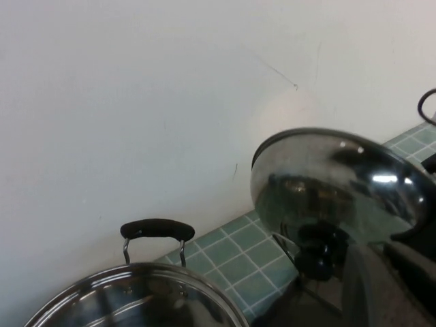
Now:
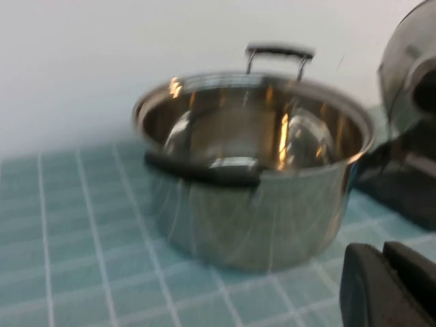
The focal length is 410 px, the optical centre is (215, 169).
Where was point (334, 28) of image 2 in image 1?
[214, 161]
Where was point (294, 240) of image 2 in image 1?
out of view
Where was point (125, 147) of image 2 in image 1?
out of view
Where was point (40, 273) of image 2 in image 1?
out of view
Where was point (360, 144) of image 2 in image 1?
out of view
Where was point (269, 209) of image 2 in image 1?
out of view
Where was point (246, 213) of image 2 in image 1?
out of view
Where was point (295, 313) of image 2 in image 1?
out of view
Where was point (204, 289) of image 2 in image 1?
out of view
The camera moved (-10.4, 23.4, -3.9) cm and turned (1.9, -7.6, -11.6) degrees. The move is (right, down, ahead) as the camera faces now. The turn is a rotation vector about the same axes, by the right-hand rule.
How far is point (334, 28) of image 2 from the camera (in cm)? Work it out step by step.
Same point in image 1: (214, 161)
Lens distortion: small
With the camera's turn undone = (214, 161) rotated by (-1.9, 7.6, 11.6) degrees = (269, 180)
Shift in y = 180 − 28 = 152 px
Pixels from centre = 180 − 169 = 11 px
Depth = (focal length × move down − pixels from centre × move ahead) / shift = (410 × 23.4 − 11 × (-3.9)) / 152 = (9594 − (-42.9)) / 152 = 9636.9 / 152 = 63.4 cm
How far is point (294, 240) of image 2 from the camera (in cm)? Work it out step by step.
Same point in image 1: out of view, so can't triangulate
Depth ≈ 38.6 cm
